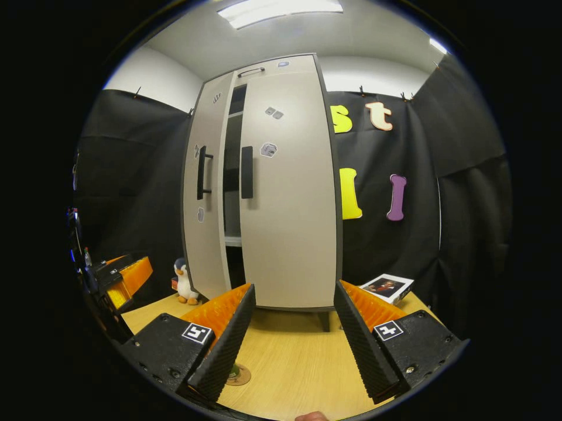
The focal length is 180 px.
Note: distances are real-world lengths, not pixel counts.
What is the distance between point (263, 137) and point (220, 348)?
456 millimetres

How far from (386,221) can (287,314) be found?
2.387 ft

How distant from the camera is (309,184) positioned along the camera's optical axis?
38.8 centimetres

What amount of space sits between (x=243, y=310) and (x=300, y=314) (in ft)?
1.87

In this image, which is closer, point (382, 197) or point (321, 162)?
point (321, 162)

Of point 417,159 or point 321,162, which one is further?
point 417,159

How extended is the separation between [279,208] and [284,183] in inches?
2.52

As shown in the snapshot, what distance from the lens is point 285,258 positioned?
0.39 m

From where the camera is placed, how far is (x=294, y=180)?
0.39m

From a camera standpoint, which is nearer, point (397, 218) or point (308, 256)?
point (308, 256)

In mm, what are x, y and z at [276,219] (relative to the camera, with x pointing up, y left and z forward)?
(-23, 10, 401)

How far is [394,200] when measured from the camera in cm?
81.8

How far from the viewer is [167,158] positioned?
0.79 m

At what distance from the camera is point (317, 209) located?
383 millimetres

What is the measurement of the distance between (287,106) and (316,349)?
767mm

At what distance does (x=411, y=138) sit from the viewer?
2.456 feet

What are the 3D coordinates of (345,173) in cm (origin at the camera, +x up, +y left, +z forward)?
(22.4, -33.3, 87.3)

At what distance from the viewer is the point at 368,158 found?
837 millimetres

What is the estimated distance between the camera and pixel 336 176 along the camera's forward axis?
378 millimetres

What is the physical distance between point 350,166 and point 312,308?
0.79 m

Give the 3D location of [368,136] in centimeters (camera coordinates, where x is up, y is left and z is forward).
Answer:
(49.2, -48.4, 82.4)
